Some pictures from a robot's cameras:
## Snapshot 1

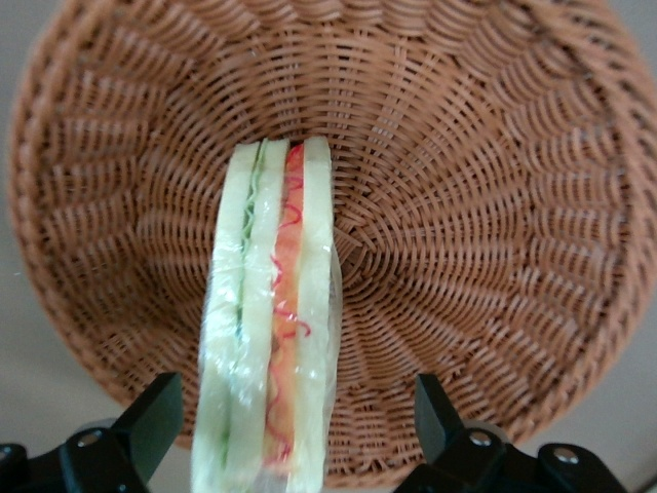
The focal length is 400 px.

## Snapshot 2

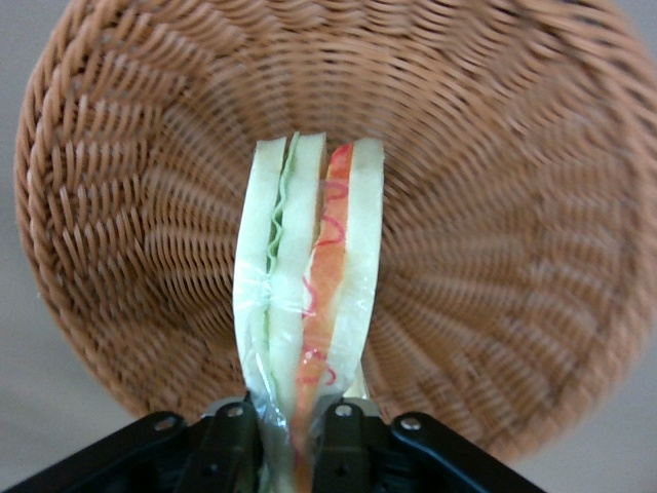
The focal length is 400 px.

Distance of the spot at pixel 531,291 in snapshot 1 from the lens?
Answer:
22.3 cm
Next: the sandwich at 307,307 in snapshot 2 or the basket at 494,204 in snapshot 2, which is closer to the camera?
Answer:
the sandwich
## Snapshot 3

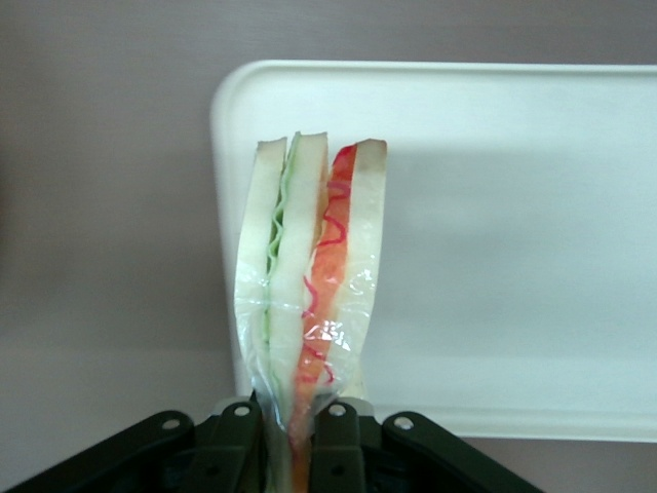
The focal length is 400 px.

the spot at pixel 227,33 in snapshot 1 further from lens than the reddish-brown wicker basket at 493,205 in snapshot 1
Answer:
no
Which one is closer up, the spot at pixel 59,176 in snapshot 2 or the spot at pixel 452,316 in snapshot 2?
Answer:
the spot at pixel 59,176 in snapshot 2
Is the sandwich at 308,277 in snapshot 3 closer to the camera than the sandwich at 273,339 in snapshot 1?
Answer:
yes
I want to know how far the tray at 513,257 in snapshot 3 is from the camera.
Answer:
26.5 cm
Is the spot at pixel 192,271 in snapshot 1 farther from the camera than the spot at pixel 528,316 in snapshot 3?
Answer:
no
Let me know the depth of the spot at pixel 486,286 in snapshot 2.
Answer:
22.4 cm
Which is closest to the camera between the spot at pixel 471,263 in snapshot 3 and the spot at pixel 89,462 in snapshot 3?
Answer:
the spot at pixel 89,462 in snapshot 3
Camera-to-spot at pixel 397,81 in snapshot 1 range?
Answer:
18.7 cm
